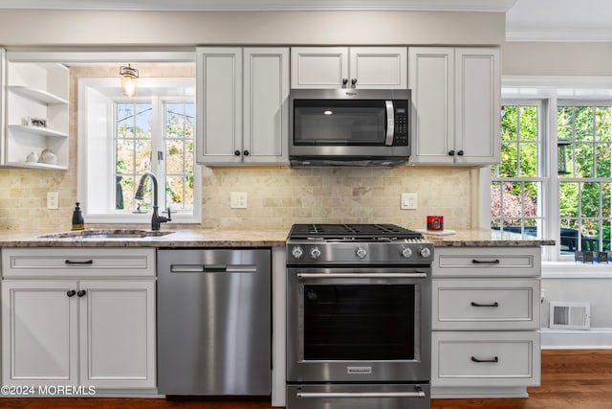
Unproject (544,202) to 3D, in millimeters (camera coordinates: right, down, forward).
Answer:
(2095, -17, 3260)

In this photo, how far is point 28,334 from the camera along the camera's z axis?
2.08m

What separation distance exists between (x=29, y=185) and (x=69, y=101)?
703mm

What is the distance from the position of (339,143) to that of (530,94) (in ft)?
6.34

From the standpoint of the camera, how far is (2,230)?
2734 mm

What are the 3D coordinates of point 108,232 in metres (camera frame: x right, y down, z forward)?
(-1.45, 0.20, 2.72)

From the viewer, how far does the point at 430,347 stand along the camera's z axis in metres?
2.05

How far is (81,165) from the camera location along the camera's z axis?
280 cm

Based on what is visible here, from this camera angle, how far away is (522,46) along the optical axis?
293cm

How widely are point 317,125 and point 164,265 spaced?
4.04ft

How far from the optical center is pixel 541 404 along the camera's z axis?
2.15 m

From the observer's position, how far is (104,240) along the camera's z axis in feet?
6.73

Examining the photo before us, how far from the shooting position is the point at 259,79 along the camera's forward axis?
2420mm

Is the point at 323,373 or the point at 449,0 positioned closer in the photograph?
the point at 323,373

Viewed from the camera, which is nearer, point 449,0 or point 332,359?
point 332,359

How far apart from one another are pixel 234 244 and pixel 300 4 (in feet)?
5.25

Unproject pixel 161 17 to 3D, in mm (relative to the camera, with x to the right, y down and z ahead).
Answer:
(-951, -1224, 2438)

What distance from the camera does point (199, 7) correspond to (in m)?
2.42

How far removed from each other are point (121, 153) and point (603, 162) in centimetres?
415

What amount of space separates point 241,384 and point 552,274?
8.57 ft

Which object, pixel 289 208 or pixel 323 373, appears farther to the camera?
pixel 289 208
